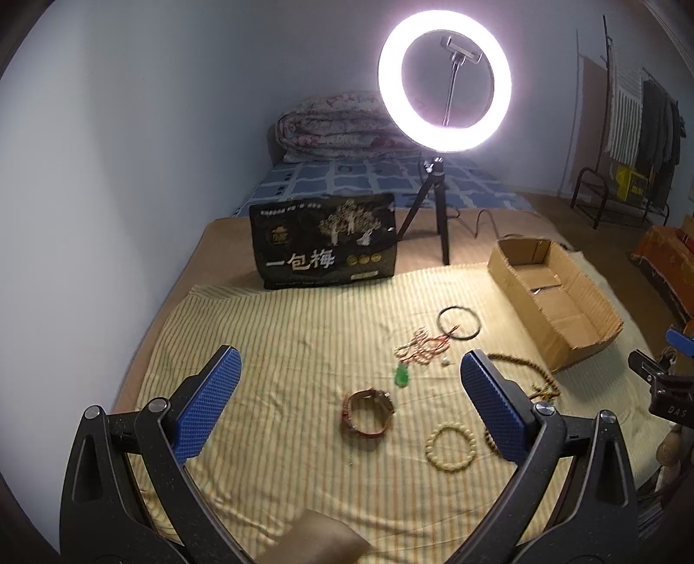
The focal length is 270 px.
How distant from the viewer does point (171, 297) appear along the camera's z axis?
433mm

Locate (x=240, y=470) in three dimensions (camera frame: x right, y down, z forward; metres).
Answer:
(-0.118, 0.215, 0.217)

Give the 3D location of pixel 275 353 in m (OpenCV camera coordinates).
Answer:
(-0.098, 0.109, 0.346)

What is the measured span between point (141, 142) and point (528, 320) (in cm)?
71.7

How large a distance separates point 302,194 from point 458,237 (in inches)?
19.99

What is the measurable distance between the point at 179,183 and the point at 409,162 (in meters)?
0.948

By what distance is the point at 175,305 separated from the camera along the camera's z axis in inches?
16.38

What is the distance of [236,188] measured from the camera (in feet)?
2.582

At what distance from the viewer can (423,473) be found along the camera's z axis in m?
0.215

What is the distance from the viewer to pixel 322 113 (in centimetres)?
100.5

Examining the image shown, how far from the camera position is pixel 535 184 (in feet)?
5.377

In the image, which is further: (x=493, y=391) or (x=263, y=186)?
(x=263, y=186)

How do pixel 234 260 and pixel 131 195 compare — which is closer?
pixel 131 195

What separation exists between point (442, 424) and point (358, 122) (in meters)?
1.158

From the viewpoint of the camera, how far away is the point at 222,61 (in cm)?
55.9

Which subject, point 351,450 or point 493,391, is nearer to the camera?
point 493,391

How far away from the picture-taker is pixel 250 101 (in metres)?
0.827
